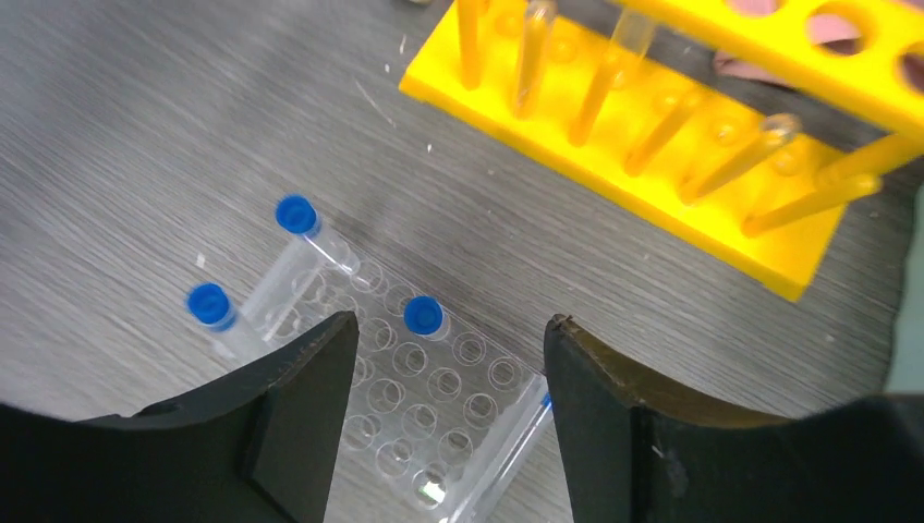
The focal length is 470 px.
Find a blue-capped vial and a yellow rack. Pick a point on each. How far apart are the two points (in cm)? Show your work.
Blue-capped vial: pixel (425, 315), depth ≈ 15.3 cm
Yellow rack: pixel (714, 169), depth ≈ 20.0 cm
Offset across the image ≈ 13.3 cm
Depth offset = 20.0 − 15.3 = 4.7 cm
Straight-line distance = √(offset across the image² + depth offset²) = √(13.3² + 4.7²) = 14.1 cm
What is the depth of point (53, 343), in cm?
24.9
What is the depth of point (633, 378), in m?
0.090
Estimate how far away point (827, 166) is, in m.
0.226
